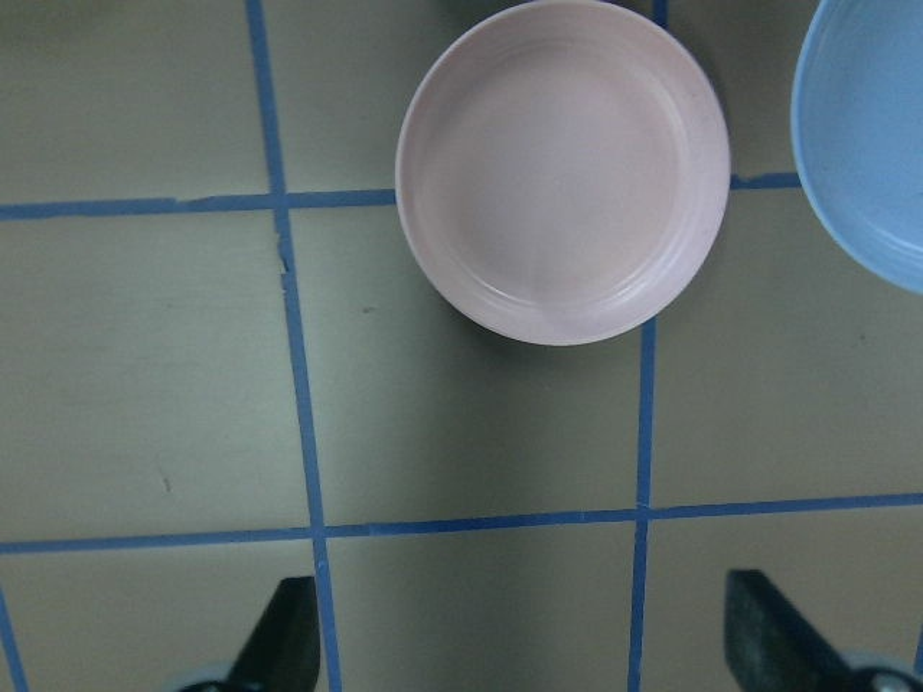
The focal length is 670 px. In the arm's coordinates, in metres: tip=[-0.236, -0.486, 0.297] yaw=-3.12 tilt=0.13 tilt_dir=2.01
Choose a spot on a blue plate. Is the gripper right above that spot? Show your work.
Blue plate: at (857, 100)
Where the gripper would land: (461, 327)
Gap right in the picture ≈ 0.246 m
Gap up in the picture ≈ 0.143 m
Picture right, in the arm's axes = (cos(yaw), sin(yaw)) = (cos(-3.12), sin(-3.12)) = (-1.000, -0.022)
Picture up, in the arm's axes = (-sin(yaw), cos(yaw)) = (0.022, -1.000)
Move = gap right × picture right + gap up × picture up = 0.246 × (-1.000, -0.022) + 0.143 × (0.022, -1.000) = (-0.243, -0.148) m
Goal = tip + move = (-0.236, -0.486) + (-0.243, -0.148) = (-0.479, -0.634) m
Distance to move = √((-0.243)² + (-0.148)²) = 0.285 m
Lined up (within 0.02 m)? 0.285 ≥ 0.02, so no
